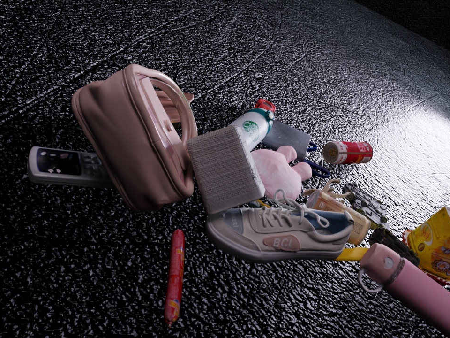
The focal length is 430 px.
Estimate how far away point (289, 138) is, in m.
0.935
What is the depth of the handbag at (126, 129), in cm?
64.8
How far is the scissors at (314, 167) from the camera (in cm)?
94.3
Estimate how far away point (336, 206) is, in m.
0.763
